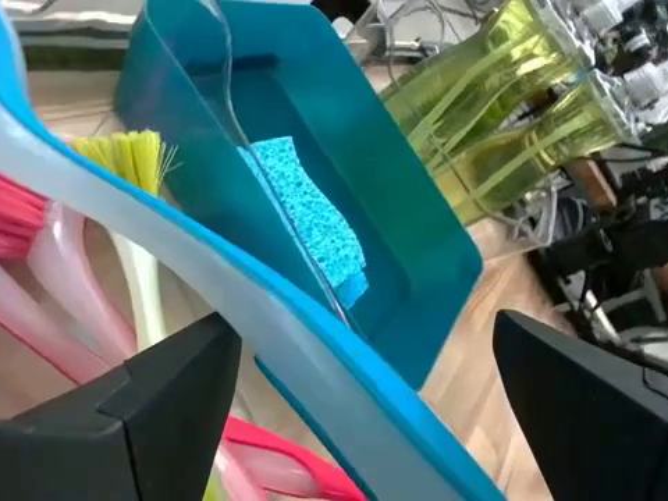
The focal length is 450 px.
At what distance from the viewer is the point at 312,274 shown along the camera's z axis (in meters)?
0.227

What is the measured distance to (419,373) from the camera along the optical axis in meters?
0.256

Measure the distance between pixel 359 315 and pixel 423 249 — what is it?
0.095 m

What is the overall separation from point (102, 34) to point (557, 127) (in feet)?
1.111

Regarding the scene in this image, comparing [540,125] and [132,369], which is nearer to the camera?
[132,369]

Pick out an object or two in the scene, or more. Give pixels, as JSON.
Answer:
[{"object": "teal dish brush", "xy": [166, 238]}]

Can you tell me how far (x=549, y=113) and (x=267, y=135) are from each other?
23.2 centimetres

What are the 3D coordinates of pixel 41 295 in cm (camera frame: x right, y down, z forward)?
(-10.6, 1.6, 16.1)

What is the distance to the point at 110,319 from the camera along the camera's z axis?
0.504 feet

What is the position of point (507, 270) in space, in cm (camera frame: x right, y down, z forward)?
(22.7, 2.6, 58.8)

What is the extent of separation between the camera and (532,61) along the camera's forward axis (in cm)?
33.7

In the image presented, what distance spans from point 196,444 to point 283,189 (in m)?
0.216

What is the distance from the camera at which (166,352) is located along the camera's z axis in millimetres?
78

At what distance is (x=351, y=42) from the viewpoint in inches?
18.79

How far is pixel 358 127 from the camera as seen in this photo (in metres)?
0.383

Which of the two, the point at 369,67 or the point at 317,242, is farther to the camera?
the point at 369,67

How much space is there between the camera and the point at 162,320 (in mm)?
151

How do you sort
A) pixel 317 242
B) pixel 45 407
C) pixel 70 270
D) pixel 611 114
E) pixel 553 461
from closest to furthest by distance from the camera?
1. pixel 45 407
2. pixel 553 461
3. pixel 70 270
4. pixel 317 242
5. pixel 611 114
